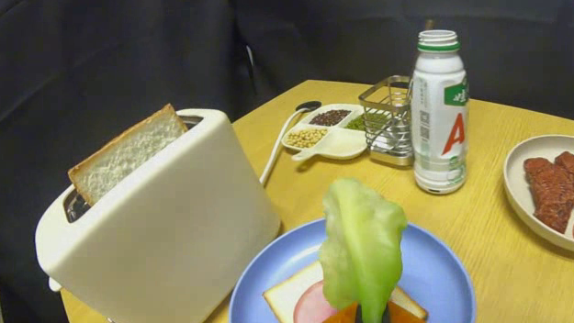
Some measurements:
Input: Tell me the distance between the bread located at (283, 296) and the surface at (563, 305).
A: 10 inches
B: 19 inches
Output: A
Input: What's the camera depth reading for the bread located at (283, 296)?
A: 9 inches
B: 5 inches
C: 33 inches
D: 17 inches
Output: A
Input: Can you tell me which is farther away, the surface at (467, 173) or the surface at (425, 17)?
A: the surface at (467, 173)
B: the surface at (425, 17)
Output: B
